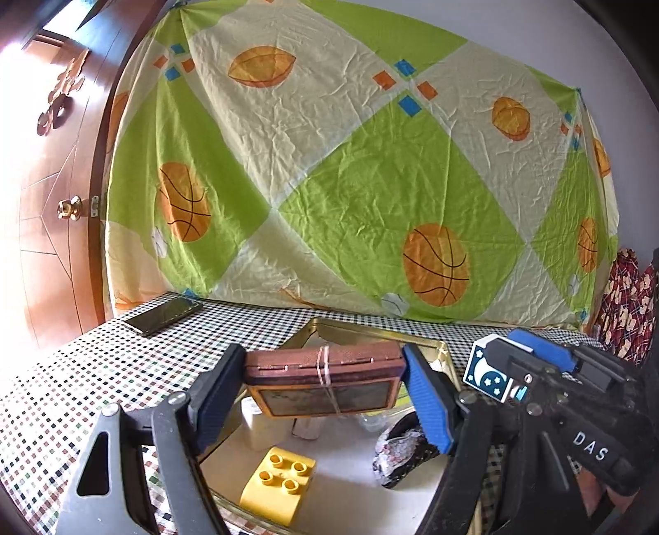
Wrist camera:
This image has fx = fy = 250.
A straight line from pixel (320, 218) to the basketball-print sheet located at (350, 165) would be 112 mm long.
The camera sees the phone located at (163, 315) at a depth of 384 mm.
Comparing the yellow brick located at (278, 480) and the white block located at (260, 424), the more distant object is the white block.
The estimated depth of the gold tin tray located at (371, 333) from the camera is 345 mm.
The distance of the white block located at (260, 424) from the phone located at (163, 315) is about 328 mm.
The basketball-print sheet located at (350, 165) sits 408 mm from the camera.
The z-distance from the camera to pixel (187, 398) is 71 mm.
